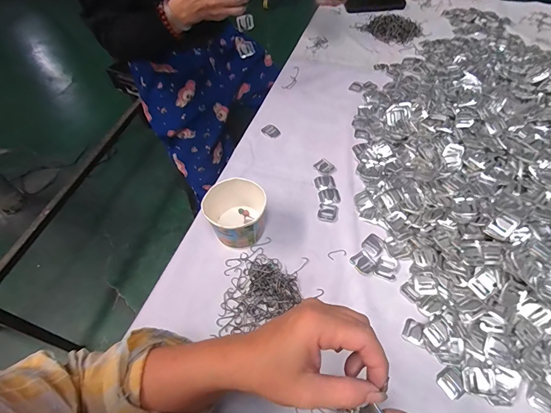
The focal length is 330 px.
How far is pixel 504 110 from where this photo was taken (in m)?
0.60

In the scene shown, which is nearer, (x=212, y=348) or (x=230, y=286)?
(x=212, y=348)

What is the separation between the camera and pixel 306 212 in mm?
559

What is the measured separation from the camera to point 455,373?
40.7 centimetres

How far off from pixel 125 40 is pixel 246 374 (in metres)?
0.77

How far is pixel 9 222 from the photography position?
156.3 centimetres

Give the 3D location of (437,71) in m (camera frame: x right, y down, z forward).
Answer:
(0.370, -0.309, 0.751)

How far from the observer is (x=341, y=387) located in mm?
235

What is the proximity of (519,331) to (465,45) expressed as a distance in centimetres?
69.9

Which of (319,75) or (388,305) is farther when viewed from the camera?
(319,75)

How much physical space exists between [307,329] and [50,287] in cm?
149.6

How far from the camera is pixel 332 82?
0.78 metres

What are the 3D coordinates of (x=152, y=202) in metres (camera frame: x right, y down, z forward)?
(-0.572, -0.018, 1.544)

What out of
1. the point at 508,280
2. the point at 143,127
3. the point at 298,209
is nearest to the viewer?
the point at 508,280

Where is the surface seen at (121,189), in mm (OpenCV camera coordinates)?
(-828, -90, 1785)

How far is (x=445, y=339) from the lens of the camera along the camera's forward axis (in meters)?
0.42

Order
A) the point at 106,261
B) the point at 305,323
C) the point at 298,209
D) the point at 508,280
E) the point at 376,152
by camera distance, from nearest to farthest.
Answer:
1. the point at 305,323
2. the point at 508,280
3. the point at 298,209
4. the point at 376,152
5. the point at 106,261

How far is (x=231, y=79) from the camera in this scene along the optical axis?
93.3 cm

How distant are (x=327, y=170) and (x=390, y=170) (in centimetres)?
11.2

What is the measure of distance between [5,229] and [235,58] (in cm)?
139.8

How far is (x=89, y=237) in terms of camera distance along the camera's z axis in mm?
1473

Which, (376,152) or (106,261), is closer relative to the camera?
(376,152)

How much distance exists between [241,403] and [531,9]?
1211 millimetres
